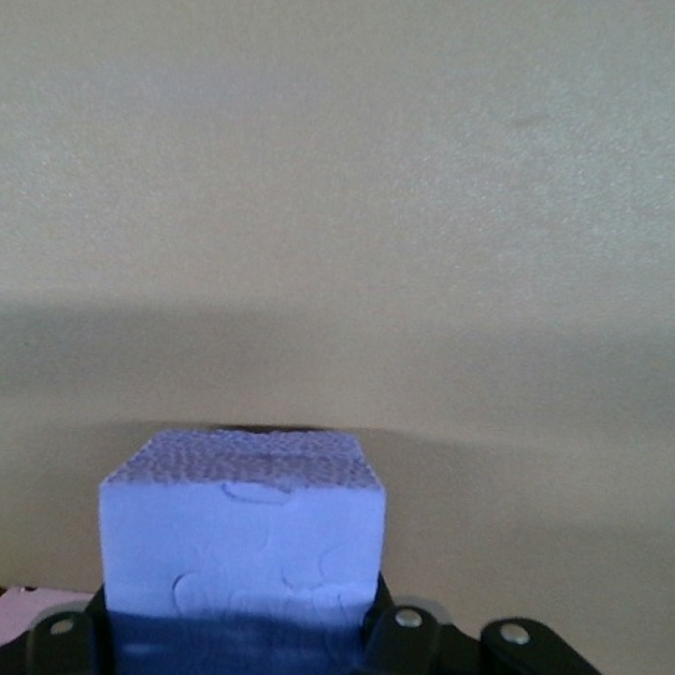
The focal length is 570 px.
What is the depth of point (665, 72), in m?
0.16
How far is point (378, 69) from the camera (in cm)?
16.9
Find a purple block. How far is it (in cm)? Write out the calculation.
Pixel: (243, 537)
Edges: (105, 568), (378, 568)
Apparent span = 378 - 105 = 273 px
Physical span: about 5.5 cm
Distance from the camera = focal length * physical span / apparent span = 570 * 5.5 / 273 = 11.5 cm
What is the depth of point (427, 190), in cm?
17.4
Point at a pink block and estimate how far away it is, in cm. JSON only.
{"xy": [21, 609], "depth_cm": 19.2}
